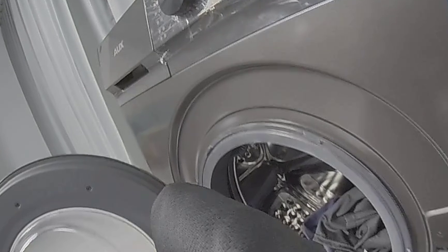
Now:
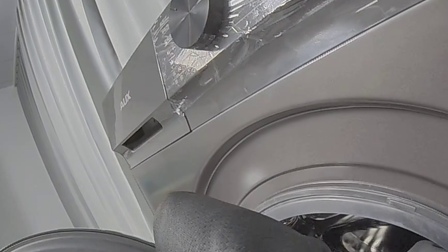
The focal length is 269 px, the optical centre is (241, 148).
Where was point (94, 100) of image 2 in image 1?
[83, 42]
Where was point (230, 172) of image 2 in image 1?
[198, 110]
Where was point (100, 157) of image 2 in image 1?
[85, 92]
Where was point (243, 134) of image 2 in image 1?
[209, 81]
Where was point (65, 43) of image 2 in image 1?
out of view
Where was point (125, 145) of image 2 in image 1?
[117, 86]
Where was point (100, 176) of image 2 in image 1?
[86, 116]
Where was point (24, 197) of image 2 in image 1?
[9, 138]
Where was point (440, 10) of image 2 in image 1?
[339, 7]
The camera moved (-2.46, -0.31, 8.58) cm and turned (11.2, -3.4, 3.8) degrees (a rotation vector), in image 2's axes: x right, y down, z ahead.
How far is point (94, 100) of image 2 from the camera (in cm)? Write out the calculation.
Same point in image 1: (83, 42)
Lens distortion: too large to triangulate
Estimated depth: about 121.8 cm
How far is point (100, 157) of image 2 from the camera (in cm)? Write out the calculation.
Same point in image 1: (85, 92)
Lens distortion: too large to triangulate
Estimated depth: about 134.7 cm
